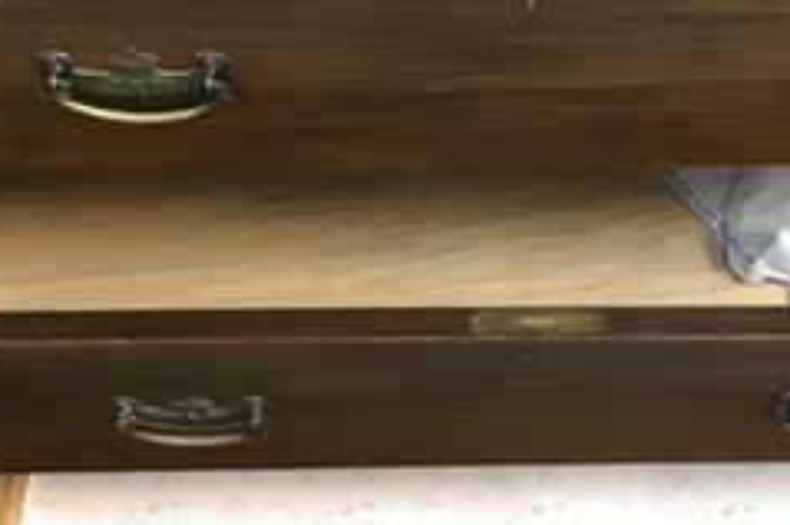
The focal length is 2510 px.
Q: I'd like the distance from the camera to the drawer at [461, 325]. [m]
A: 1.63
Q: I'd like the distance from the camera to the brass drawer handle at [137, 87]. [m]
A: 1.55
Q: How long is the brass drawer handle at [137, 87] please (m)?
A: 0.11
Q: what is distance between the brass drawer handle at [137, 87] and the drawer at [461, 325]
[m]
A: 0.26
